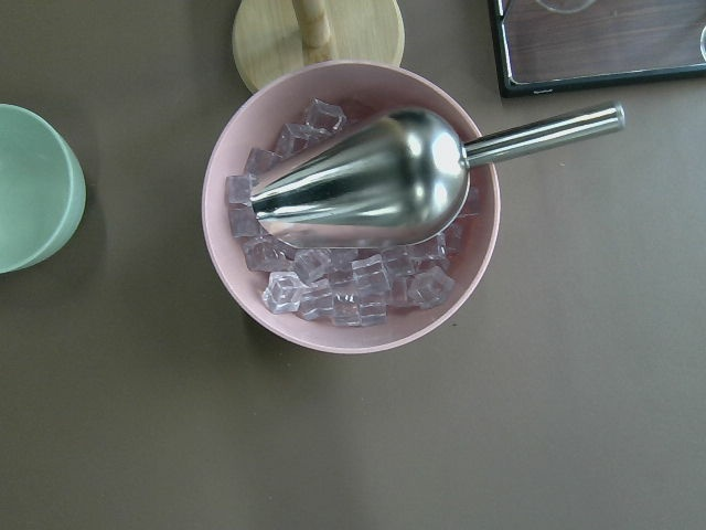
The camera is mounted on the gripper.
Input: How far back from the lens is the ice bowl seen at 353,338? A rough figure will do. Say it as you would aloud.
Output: thirty-six centimetres
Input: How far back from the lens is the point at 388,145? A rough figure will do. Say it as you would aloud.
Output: thirty-three centimetres
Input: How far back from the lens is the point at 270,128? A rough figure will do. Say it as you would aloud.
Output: thirty-eight centimetres
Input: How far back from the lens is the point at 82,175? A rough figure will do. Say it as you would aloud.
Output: forty-two centimetres
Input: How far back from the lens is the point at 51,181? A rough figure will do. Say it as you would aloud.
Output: forty-four centimetres
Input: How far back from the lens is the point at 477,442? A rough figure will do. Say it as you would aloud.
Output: forty-two centimetres
